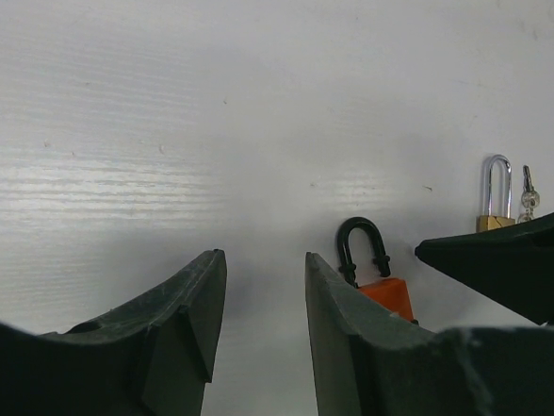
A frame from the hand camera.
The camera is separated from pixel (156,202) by 0.192 metres.
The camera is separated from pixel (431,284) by 0.255 metres.
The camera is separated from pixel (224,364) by 0.200 metres.
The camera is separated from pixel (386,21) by 0.255 metres.
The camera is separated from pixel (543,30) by 0.317 metres.
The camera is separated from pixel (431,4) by 0.271 metres.
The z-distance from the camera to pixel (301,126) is 0.226 metres.
